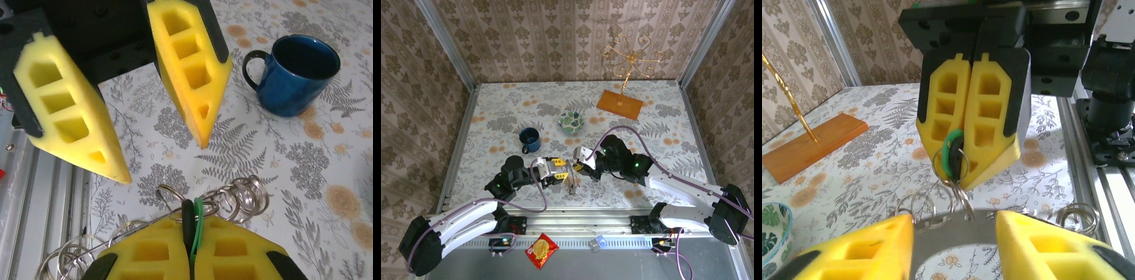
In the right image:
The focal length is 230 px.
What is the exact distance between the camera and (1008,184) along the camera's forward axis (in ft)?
1.117

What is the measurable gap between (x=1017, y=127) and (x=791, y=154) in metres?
0.536

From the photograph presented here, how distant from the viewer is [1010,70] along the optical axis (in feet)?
0.333

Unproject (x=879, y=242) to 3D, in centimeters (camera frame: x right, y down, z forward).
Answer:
(-2.2, 3.2, 7.0)

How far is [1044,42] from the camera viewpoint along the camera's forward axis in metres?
0.120

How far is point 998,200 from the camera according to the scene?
32.0 cm

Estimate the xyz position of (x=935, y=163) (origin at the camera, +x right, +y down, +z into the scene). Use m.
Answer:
(-0.008, 0.012, 0.116)

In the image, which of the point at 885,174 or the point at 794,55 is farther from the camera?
the point at 794,55

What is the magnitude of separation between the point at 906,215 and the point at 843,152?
0.453 meters

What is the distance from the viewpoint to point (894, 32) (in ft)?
2.358

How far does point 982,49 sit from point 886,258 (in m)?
0.094

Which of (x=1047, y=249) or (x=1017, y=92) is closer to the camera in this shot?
(x=1047, y=249)

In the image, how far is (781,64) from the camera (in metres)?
0.631

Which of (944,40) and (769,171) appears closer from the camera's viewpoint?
(944,40)

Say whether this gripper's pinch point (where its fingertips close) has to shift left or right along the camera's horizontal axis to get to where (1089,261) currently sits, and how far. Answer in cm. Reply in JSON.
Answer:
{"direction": "right", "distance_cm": 3.3}

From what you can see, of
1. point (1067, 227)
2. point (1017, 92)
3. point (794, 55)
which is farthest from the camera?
point (794, 55)

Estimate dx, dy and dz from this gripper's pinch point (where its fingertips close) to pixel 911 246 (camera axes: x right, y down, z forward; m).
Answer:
(-0.018, 0.008, -0.004)

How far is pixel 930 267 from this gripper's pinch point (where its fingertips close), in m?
0.203

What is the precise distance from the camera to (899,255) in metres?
0.073

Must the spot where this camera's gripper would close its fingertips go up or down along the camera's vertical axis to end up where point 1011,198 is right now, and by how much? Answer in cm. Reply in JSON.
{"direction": "down", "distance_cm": 4.7}

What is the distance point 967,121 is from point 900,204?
0.271 meters

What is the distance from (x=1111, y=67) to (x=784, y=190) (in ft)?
1.886

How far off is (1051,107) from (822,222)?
47.9cm

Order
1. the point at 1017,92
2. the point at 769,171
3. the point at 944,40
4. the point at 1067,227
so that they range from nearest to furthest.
the point at 1017,92, the point at 944,40, the point at 1067,227, the point at 769,171

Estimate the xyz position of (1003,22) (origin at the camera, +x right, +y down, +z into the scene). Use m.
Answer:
(0.025, -0.055, 0.104)

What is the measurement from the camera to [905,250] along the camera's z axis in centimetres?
8.0

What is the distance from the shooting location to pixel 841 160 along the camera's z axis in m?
0.462
